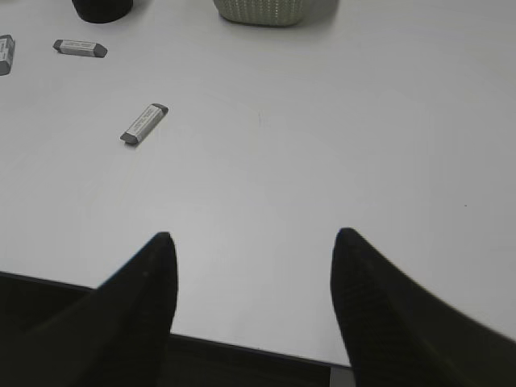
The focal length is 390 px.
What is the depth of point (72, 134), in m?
0.434
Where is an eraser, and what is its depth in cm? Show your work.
Location: (70, 47)
Edge pixels: (53, 45), (108, 51)
Span in pixels = √((108 - 53)² + (51 - 45)²) = 55 px
Physical span ≈ 6.8 cm
Distance from the camera = focal length × physical span / span in pixels = 390 × 6.8 / 55 = 48.2 cm
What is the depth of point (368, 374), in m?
0.092
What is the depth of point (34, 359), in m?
0.061
